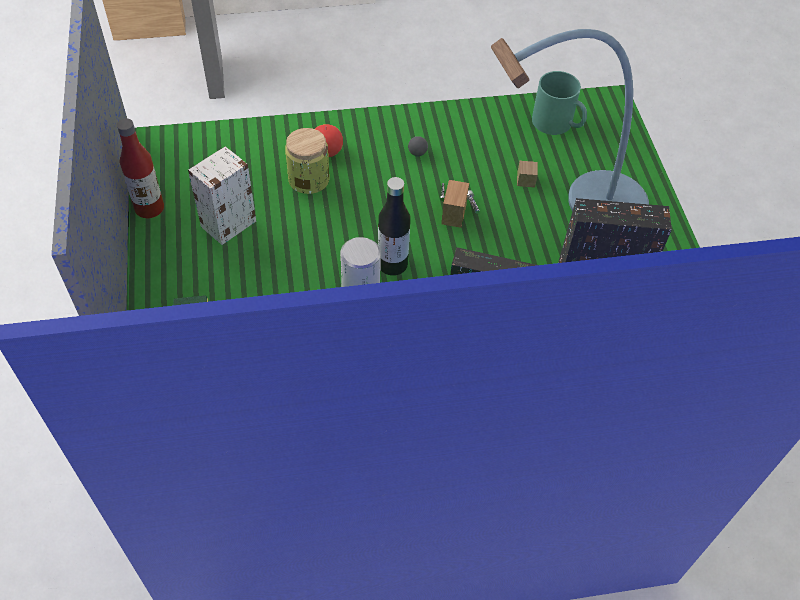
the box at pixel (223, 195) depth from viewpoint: 171 cm
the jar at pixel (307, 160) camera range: 181 cm
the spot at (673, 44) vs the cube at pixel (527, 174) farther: the spot at (673, 44)
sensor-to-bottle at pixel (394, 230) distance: 166 cm
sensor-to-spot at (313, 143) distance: 182 cm
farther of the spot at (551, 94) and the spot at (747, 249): the spot at (551, 94)
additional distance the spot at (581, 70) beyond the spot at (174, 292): 154 cm
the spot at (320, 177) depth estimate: 186 cm
